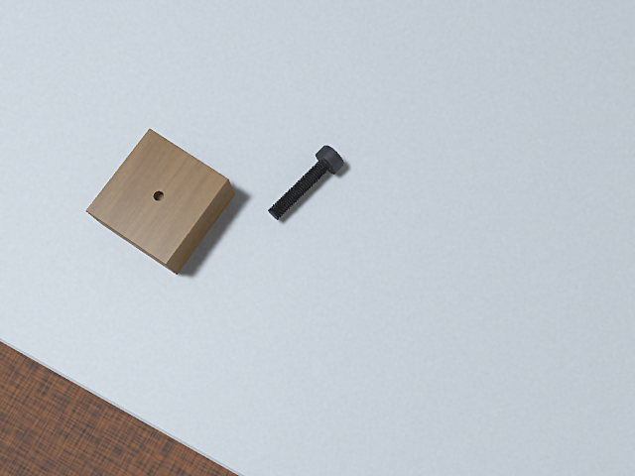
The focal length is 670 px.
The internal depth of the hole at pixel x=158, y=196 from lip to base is 0.3 in.
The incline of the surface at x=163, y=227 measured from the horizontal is 0°.
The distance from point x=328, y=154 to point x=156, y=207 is 4.6 in.
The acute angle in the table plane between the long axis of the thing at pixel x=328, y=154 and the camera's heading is 44°.
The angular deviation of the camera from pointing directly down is 14°.
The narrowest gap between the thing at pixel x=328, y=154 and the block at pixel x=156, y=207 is 1.1 in.
